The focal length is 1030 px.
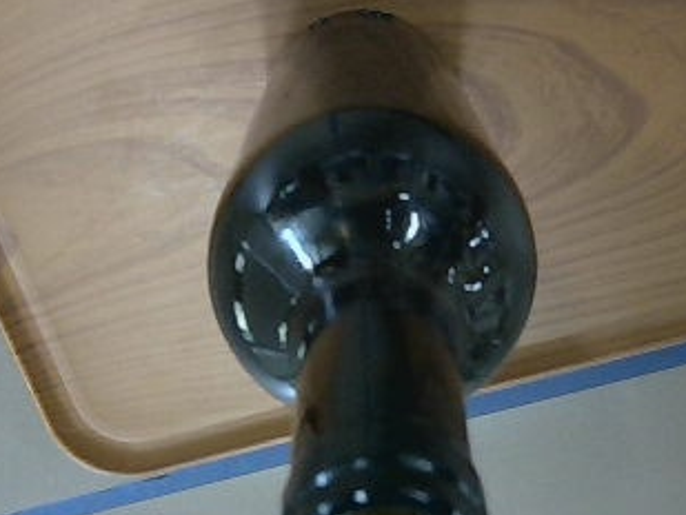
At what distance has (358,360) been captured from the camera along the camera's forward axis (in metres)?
0.167

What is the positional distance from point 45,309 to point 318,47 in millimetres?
161

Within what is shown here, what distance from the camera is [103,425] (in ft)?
1.377

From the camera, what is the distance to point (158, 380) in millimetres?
413

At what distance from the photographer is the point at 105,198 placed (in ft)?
1.251

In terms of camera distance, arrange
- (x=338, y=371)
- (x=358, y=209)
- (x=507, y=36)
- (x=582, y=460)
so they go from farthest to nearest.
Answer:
(x=582, y=460) → (x=507, y=36) → (x=358, y=209) → (x=338, y=371)

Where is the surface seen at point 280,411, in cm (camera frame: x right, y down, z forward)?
(-2.5, 6.3, 42.0)

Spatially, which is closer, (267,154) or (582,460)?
(267,154)

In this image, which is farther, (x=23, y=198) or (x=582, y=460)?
(x=582, y=460)

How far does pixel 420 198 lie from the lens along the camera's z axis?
20.5 centimetres

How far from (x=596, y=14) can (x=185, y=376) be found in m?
0.208

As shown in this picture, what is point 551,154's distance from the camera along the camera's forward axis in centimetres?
37.6

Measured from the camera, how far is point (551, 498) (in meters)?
0.440

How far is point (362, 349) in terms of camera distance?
6.69 inches

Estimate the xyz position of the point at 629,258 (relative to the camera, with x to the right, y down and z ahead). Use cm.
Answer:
(11.0, 0.0, 39.3)

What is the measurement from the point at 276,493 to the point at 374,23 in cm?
20.6

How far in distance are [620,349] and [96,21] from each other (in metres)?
0.234

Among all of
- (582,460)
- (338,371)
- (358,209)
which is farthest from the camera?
(582,460)

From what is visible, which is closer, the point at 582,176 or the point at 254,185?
the point at 254,185

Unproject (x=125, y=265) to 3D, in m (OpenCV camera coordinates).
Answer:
(-0.082, 0.003, 0.392)

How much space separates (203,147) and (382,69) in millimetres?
127

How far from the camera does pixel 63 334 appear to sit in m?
0.402

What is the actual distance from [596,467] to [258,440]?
14.3cm
